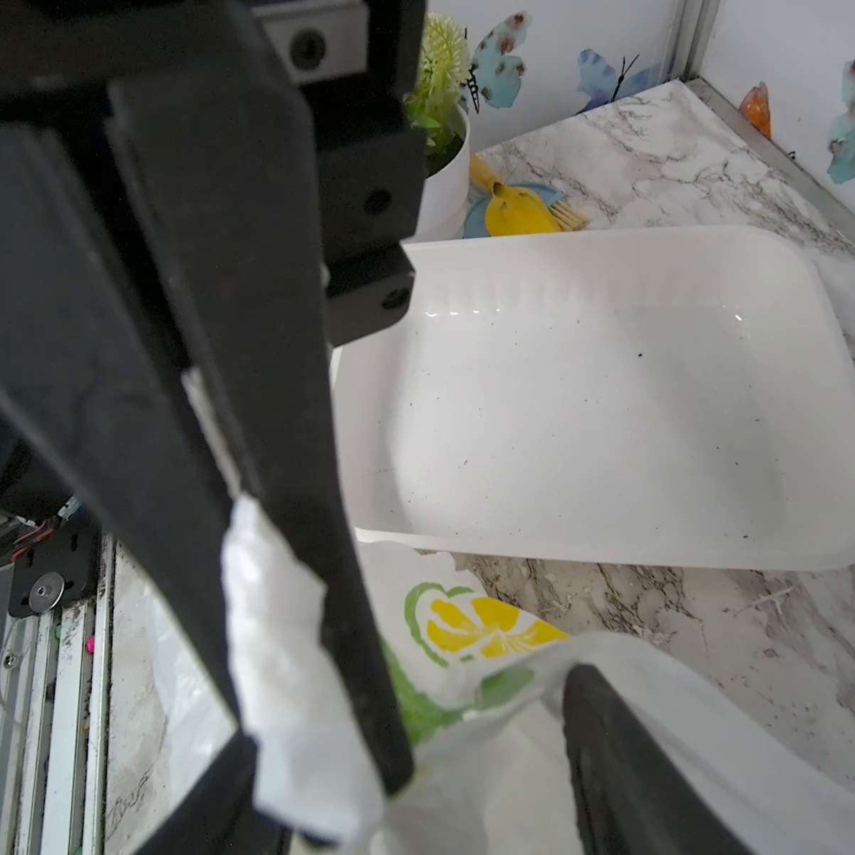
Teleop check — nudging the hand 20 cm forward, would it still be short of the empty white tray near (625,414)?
yes
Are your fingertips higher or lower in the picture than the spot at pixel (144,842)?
Higher.
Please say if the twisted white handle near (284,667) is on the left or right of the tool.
Left.
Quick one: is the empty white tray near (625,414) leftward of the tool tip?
no
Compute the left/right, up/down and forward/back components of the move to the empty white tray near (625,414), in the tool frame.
Right: 15.9 cm / down: 7.7 cm / forward: 28.8 cm.
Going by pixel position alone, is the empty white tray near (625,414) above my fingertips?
Yes.
